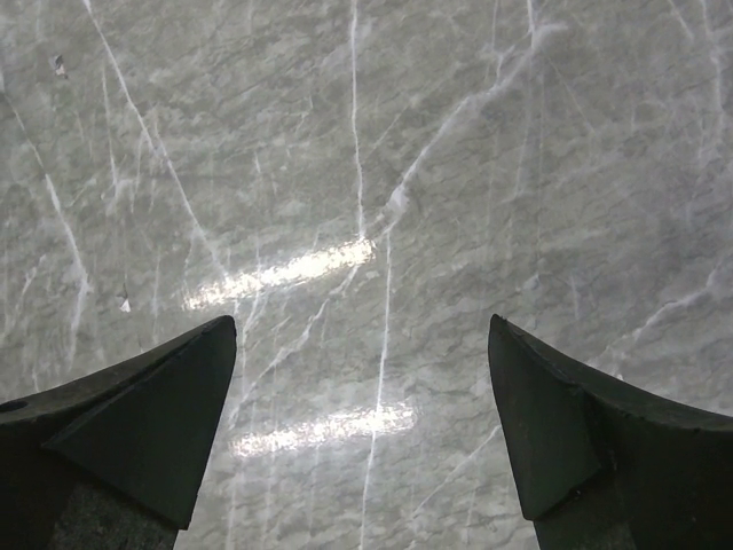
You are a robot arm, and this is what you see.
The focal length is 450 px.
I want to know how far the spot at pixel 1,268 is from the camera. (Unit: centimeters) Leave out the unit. 37.8
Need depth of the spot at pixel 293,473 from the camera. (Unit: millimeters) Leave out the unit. 337
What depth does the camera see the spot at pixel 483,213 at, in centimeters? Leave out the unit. 29.8
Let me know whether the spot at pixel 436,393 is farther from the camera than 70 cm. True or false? False
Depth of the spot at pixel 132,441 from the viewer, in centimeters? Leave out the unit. 8.8
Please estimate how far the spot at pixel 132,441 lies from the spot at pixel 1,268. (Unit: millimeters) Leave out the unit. 398
